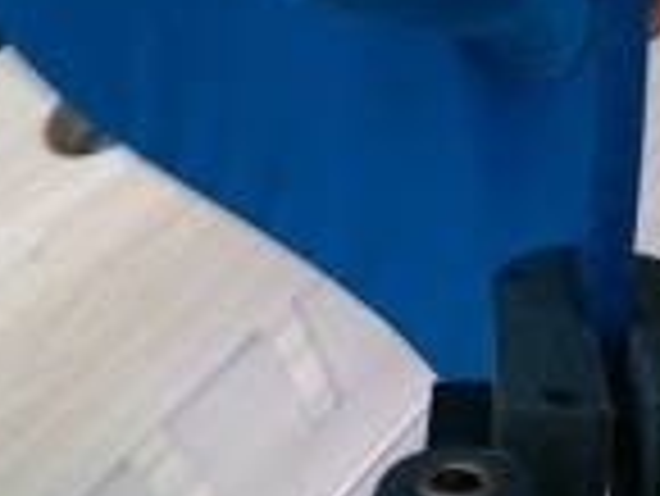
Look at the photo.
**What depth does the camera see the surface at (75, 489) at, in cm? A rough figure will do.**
30 centimeters

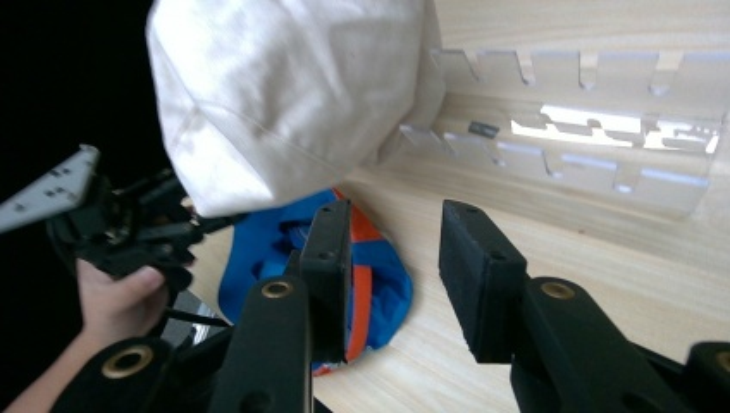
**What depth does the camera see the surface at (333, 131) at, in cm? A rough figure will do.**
20 centimeters

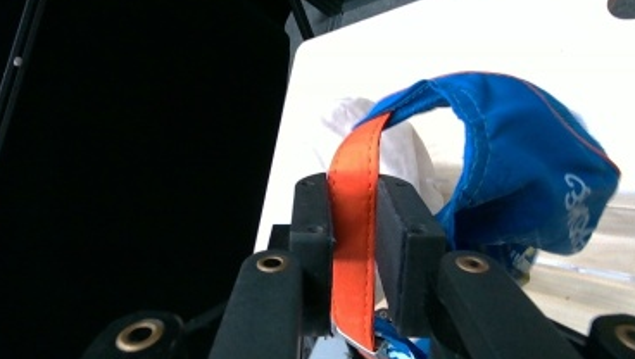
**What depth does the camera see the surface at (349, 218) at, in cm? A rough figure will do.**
11 centimeters

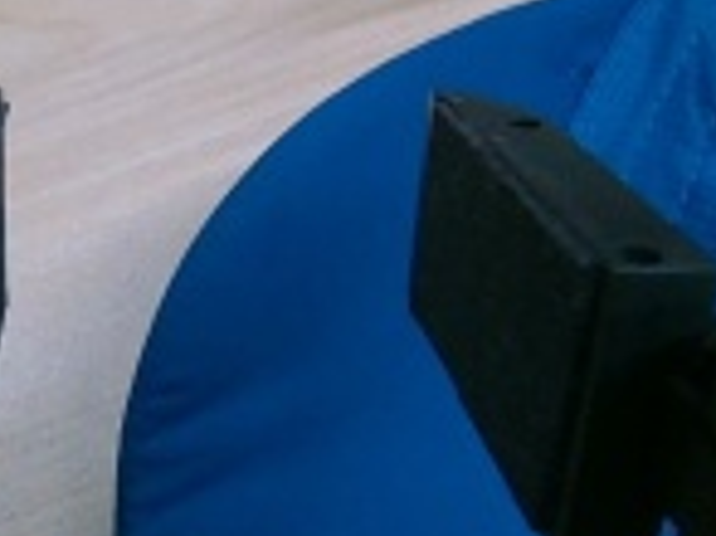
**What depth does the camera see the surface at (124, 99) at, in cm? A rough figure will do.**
19 centimeters

